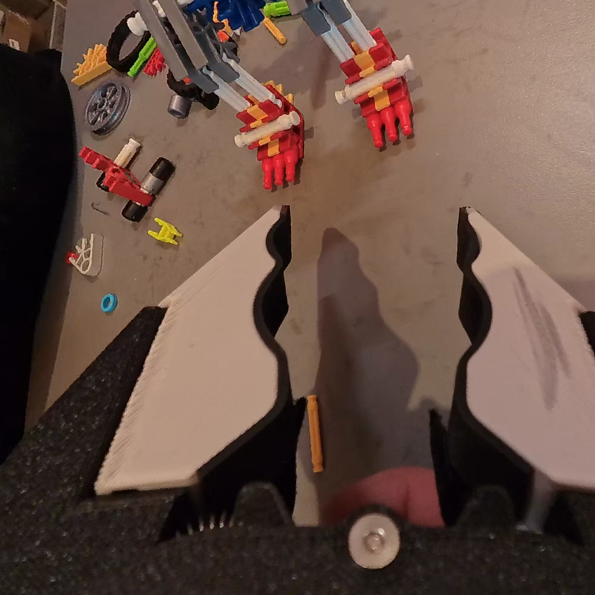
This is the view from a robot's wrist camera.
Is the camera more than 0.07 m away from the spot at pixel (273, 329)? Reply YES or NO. YES.
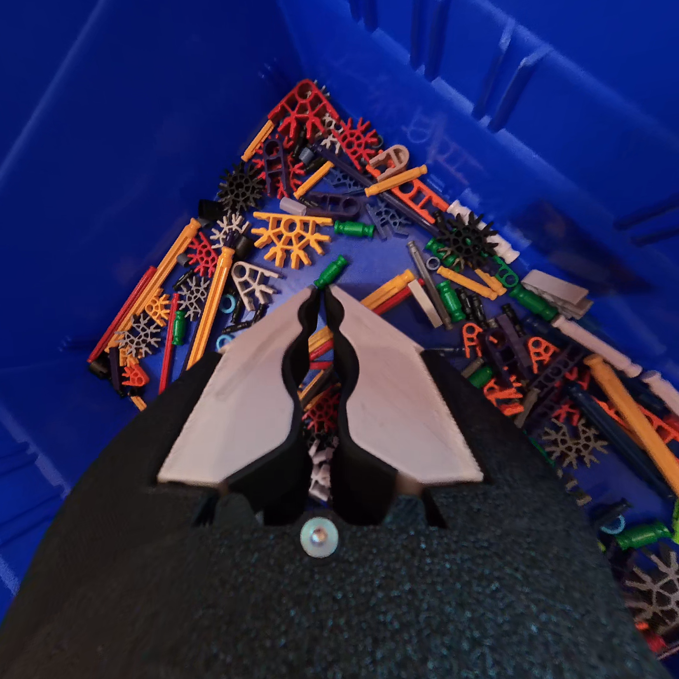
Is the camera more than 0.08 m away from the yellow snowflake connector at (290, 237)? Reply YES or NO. YES.
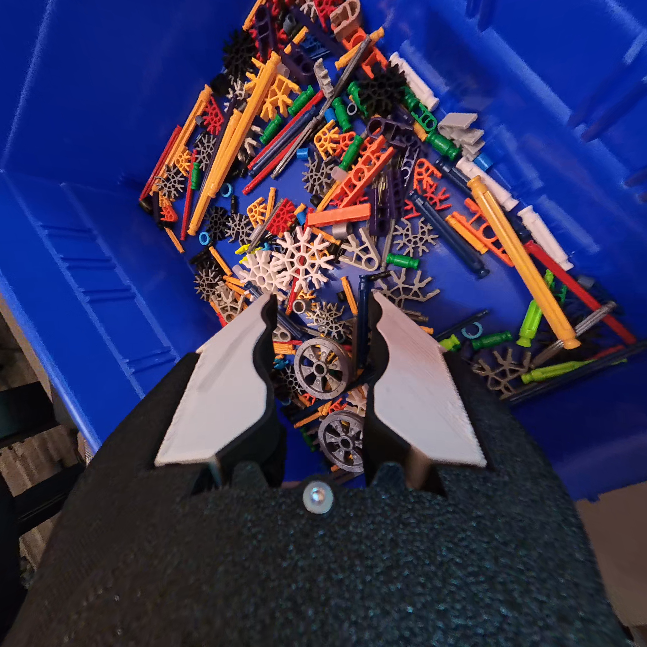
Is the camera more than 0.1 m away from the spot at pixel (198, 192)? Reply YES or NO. YES.
